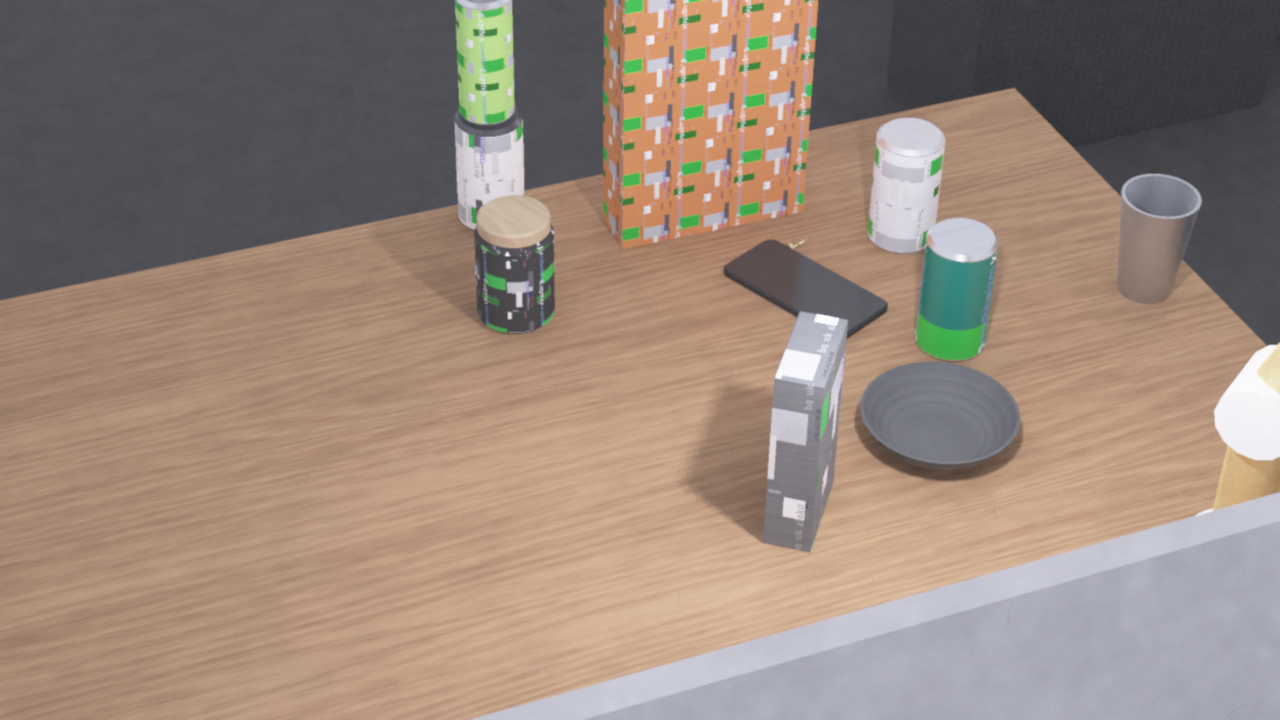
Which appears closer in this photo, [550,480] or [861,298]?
[550,480]

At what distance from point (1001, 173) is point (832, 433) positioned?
1.849 feet

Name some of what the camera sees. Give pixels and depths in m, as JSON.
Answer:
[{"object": "jar", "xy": [514, 264], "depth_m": 2.072}, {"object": "bowl", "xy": [940, 415], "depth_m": 2.040}]

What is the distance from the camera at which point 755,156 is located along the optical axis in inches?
87.68

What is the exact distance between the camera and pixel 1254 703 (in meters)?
1.344

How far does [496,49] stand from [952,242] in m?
0.464

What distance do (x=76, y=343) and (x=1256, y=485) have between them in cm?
106.6

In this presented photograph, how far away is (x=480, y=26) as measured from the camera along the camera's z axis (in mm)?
2112

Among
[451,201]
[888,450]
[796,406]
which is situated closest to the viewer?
[796,406]

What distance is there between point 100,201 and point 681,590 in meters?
2.109

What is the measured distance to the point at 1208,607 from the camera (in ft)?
4.159

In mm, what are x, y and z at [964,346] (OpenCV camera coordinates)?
(299, -12, 2092)

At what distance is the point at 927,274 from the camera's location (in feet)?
6.774

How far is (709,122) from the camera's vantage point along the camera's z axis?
218.1 centimetres

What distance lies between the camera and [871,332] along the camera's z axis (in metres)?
2.140

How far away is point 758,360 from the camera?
2104mm

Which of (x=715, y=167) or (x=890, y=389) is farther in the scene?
(x=715, y=167)

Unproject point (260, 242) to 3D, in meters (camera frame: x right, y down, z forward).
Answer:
(-0.607, -0.188, 3.629)
